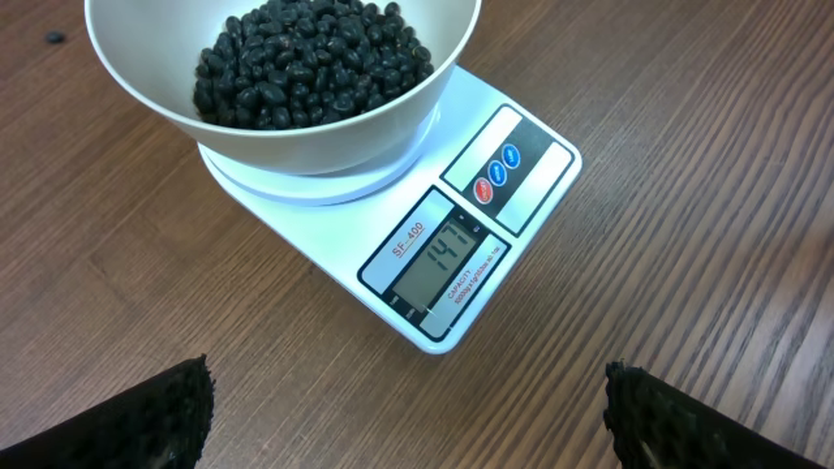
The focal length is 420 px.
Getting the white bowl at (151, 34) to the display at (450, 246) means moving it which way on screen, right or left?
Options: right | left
right
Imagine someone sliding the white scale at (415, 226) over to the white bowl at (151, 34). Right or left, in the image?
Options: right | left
left
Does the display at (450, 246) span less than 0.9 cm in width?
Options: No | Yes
No
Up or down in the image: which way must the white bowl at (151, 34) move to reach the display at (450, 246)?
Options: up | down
down
